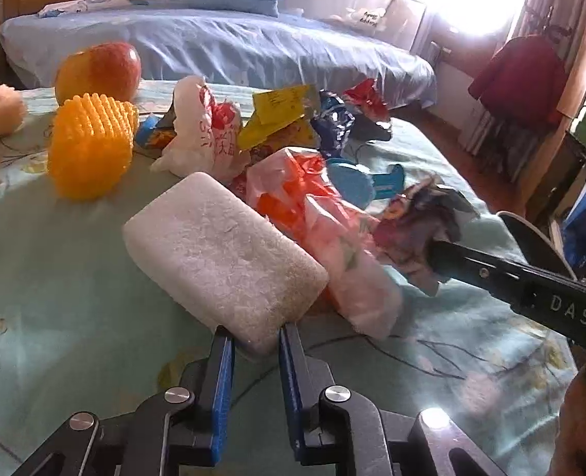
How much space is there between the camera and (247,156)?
0.674 feet

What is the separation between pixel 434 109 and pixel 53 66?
103.39 inches

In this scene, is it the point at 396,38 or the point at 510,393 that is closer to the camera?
the point at 510,393

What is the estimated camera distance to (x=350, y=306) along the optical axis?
0.550 feet

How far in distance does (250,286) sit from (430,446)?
0.084 metres

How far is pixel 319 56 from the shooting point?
70.7 cm

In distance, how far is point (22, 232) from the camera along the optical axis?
16.6 centimetres

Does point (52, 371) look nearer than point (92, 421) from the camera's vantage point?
No

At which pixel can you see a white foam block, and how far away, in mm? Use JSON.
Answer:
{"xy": [221, 257], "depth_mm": 121}

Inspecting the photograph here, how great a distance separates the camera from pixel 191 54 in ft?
1.496

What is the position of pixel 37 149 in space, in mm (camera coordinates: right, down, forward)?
(-253, -96, 235)

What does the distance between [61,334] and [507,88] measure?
7.879 ft

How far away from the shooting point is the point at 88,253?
17.2cm

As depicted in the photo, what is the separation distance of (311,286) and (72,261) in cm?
14.9

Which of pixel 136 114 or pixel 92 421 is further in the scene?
pixel 136 114

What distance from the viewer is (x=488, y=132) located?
1.997m

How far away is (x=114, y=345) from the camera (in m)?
0.138

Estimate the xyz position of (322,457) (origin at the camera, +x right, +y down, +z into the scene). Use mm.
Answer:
(9, 52, 62)
